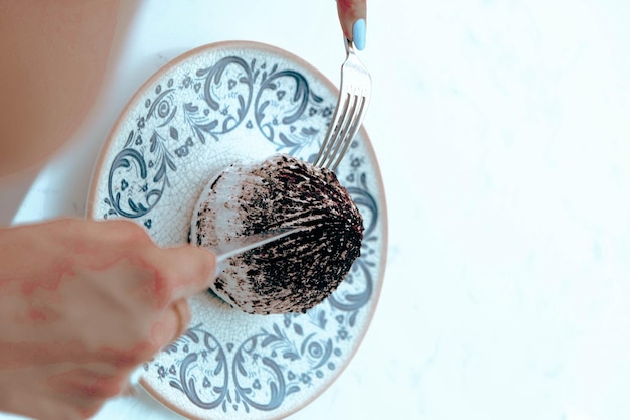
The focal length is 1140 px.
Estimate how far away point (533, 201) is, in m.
0.82
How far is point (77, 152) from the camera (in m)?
0.60
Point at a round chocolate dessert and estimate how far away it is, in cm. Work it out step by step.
Location: (288, 255)
Edge pixels: (203, 192), (348, 271)
Span in pixels = sqrt((348 - 203)^2 + (271 - 192)^2) = 165 px
Physical span: about 8.7 cm
Distance from the camera = focal length * physical span / span in pixels = 1140 * 8.7 / 165 = 60.1 cm
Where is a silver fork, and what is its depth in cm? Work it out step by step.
Location: (346, 110)
Edge pixels: (330, 168), (353, 44)
Span in pixels = sqrt((353 - 330)^2 + (168 - 44)^2) = 126 px
Physical span: about 7.1 cm
Distance from the camera = focal length * physical span / span in pixels = 1140 * 7.1 / 126 = 64.2 cm
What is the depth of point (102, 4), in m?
0.56
